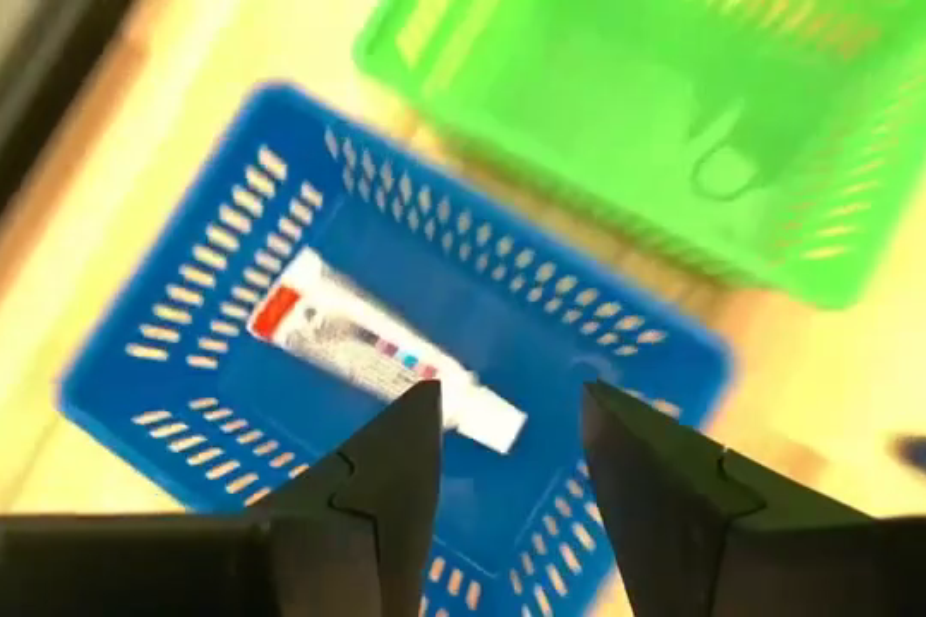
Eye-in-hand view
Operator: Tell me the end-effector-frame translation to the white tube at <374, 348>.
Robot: Left: 4.1 centimeters / down: 2.1 centimeters / forward: 7.7 centimeters.
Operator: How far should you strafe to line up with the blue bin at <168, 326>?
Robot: Left: 10.4 centimeters.
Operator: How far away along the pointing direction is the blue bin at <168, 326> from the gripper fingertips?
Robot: 6.7 centimeters.
